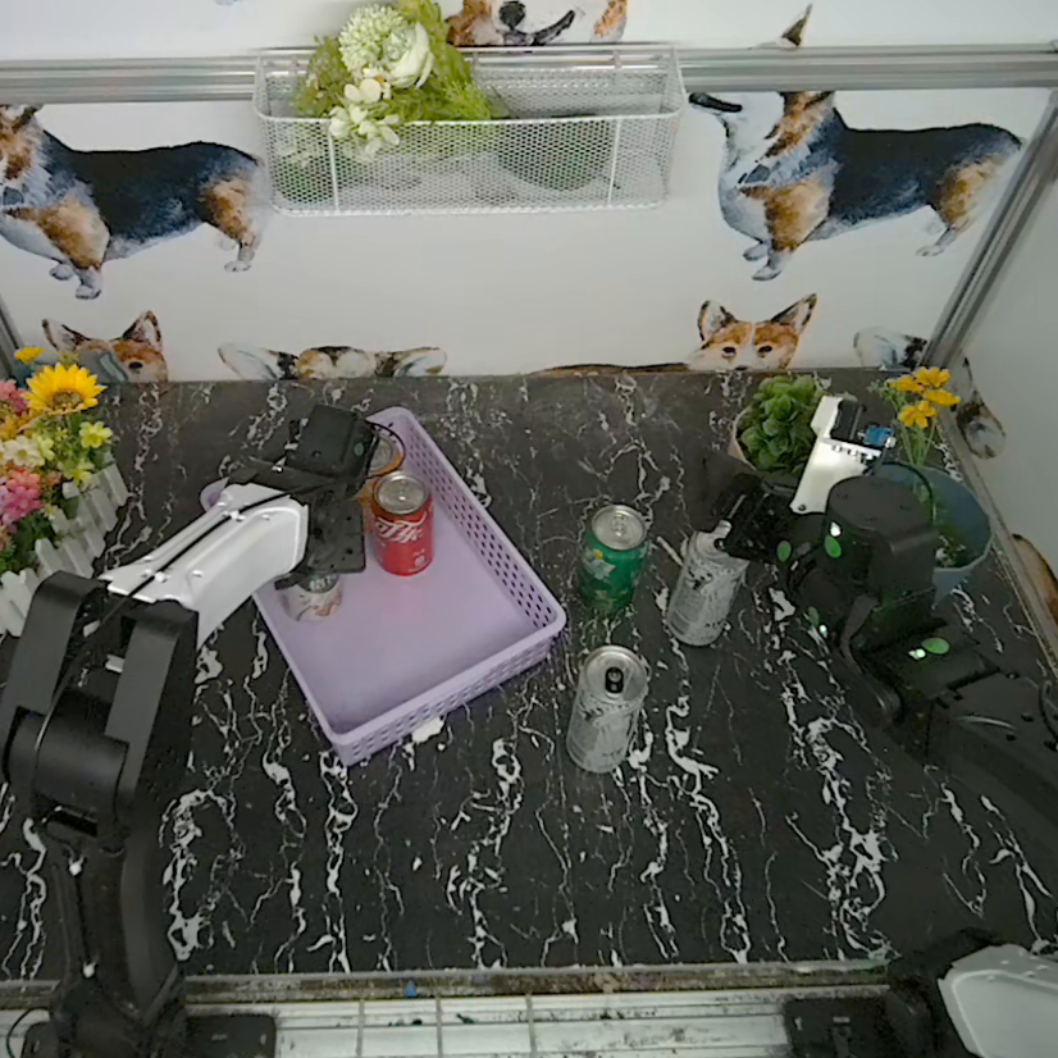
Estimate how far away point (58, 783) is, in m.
0.520
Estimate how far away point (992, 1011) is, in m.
0.614
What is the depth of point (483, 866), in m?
0.854
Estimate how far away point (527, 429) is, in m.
1.197
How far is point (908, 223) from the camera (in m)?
1.107
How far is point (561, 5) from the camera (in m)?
0.917
